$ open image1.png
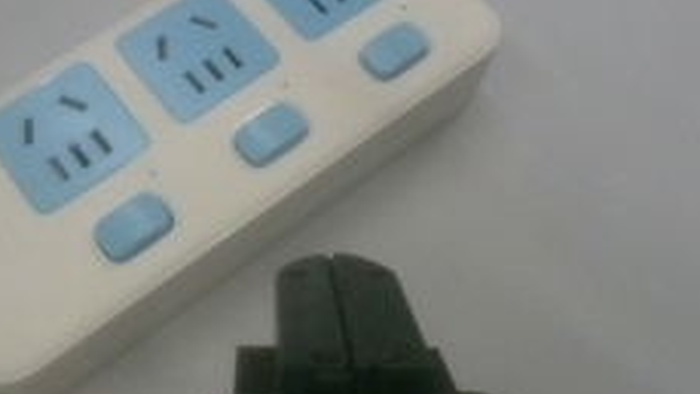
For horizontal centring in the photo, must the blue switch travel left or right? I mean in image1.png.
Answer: Right.
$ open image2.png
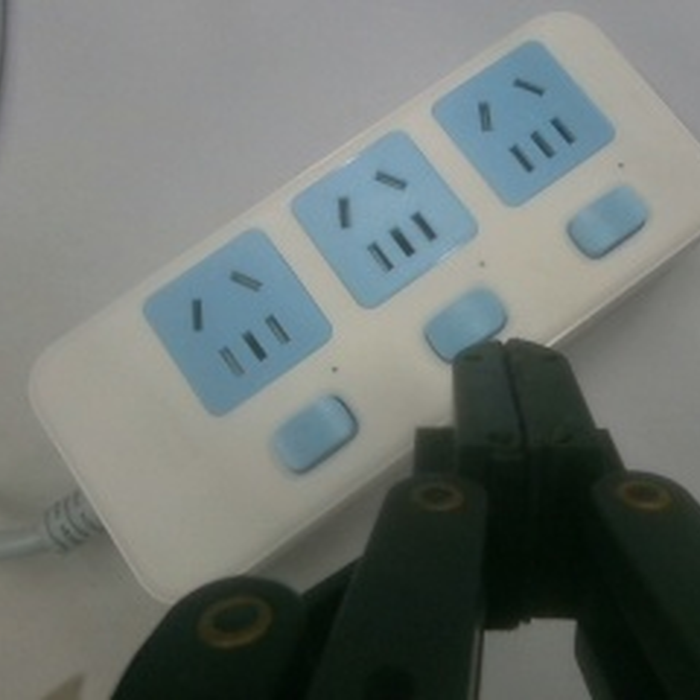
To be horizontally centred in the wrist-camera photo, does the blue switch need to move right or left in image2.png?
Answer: Left.
